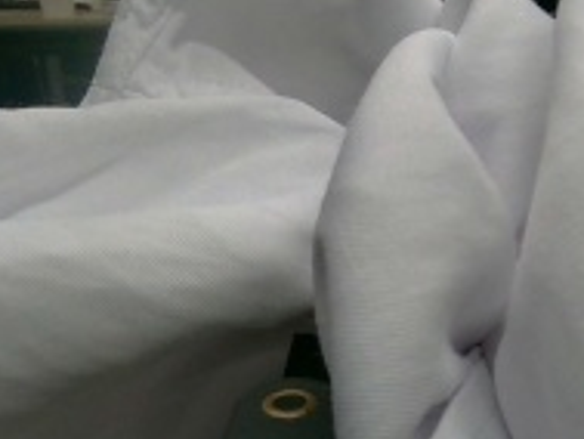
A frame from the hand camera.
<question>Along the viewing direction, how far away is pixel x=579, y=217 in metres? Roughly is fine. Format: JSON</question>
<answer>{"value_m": 0.07}</answer>
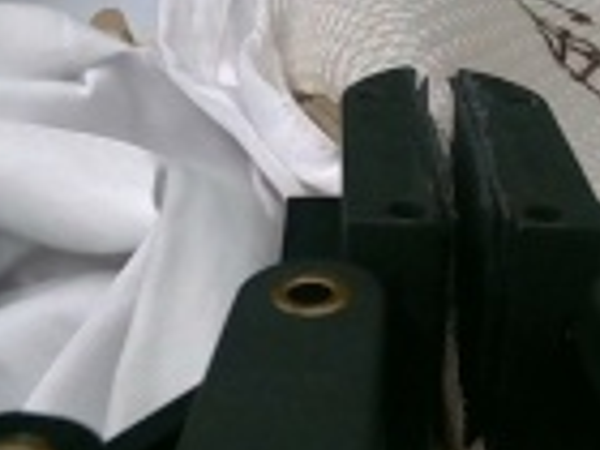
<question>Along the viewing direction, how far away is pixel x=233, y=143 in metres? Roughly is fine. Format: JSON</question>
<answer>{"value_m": 0.15}</answer>
